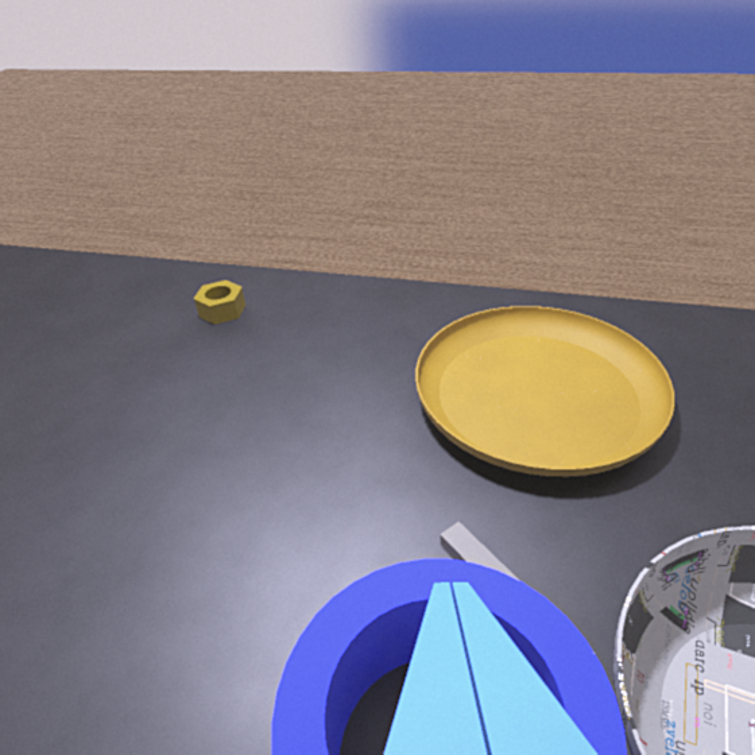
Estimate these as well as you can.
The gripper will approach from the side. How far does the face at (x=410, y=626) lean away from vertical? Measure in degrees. 0 degrees.
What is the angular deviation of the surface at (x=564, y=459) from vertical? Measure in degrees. 89 degrees.
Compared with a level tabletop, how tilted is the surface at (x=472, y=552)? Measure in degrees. 0 degrees.
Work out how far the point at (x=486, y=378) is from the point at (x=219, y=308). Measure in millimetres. 205 mm.
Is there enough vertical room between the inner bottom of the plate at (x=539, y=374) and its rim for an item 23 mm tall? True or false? False.
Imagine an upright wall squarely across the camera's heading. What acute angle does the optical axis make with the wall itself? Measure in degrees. 50 degrees.
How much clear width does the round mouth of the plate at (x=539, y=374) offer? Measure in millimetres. 148 mm.
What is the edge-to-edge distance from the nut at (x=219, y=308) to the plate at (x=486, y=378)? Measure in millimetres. 154 mm.
